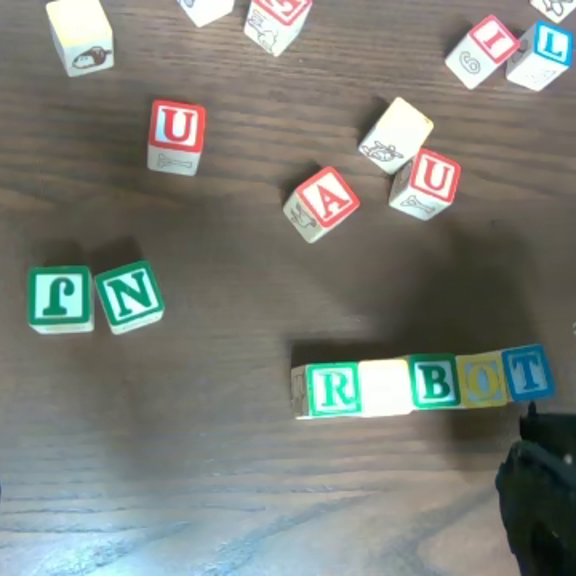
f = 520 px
- The green cube near <60, 303>: how wide?
- around 3.1 cm
